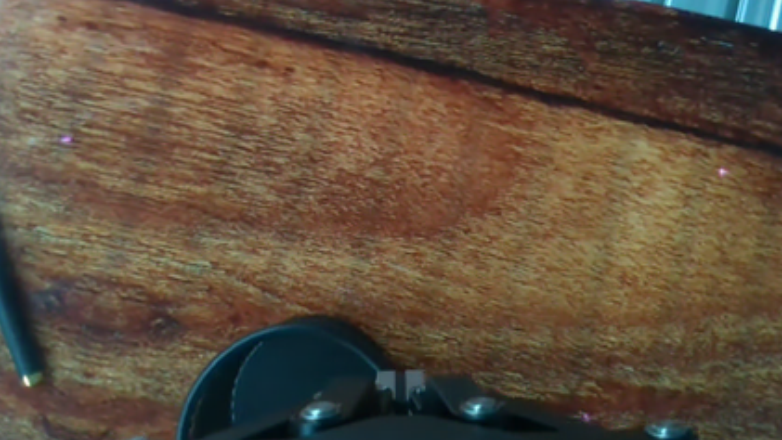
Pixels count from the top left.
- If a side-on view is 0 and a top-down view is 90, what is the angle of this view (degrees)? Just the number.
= 87
